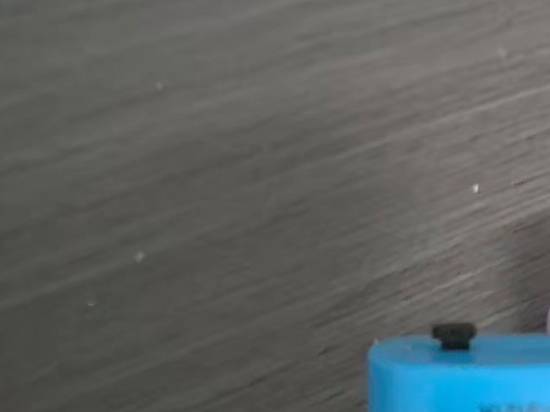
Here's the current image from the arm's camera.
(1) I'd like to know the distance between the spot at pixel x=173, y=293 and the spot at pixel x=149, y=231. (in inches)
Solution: 0.6
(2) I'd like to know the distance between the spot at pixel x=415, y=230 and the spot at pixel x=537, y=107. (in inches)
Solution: 2.1
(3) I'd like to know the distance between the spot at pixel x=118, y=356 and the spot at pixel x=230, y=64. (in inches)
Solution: 2.9
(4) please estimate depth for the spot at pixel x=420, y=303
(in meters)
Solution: 0.148
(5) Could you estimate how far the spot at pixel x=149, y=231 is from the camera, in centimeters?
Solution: 15.9
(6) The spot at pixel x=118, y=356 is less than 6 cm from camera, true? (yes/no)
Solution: No
